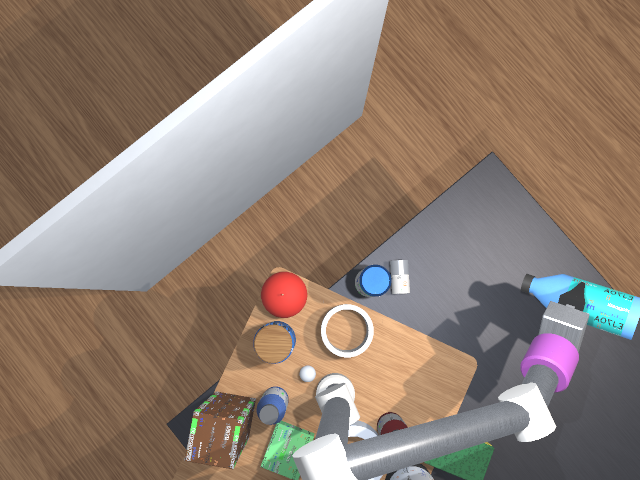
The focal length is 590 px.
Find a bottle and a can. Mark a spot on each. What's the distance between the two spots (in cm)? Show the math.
Bottle: at (272, 405), depth ~ 95.2 cm
Can: at (373, 281), depth ~ 97.4 cm
Difference across the image ~ 25.7 cm
Depth difference = 97.4 - 95.2 = 2.2 cm
Distance = sqrt(difference across the image**2 + depth difference**2) = sqrt(25.7**2 + 2.2**2) = 25.8 cm
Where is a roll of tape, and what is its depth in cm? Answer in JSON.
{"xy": [362, 345], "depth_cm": 105.7}
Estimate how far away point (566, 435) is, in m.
1.081
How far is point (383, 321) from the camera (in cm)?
110.0
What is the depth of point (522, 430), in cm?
75.1
